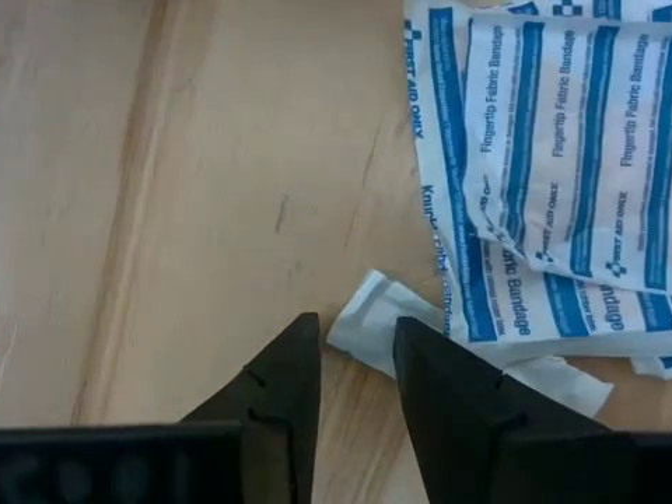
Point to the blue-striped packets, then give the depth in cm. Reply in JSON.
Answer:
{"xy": [584, 154], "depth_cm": 9.5}

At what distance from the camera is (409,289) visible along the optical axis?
102 mm

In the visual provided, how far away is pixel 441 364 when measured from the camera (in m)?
0.080

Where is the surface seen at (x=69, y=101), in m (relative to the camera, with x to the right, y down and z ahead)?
(-0.063, -0.036, 0.105)

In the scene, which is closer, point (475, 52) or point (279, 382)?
point (279, 382)

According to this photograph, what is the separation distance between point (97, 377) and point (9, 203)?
4.7 cm

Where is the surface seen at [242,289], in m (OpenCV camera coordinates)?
(-0.022, 0.009, 0.105)

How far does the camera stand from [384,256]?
102 millimetres

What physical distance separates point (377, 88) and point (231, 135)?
34mm

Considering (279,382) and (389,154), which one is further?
(389,154)

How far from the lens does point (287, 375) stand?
0.074 metres

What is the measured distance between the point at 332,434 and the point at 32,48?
0.379ft

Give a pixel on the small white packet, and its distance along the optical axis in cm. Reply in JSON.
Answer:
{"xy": [360, 301], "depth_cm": 10.2}

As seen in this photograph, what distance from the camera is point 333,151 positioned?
0.102 m

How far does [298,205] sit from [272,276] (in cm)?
1.7

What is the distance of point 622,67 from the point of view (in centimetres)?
9.4

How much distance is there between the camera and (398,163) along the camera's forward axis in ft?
0.331

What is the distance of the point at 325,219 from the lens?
10.3 cm
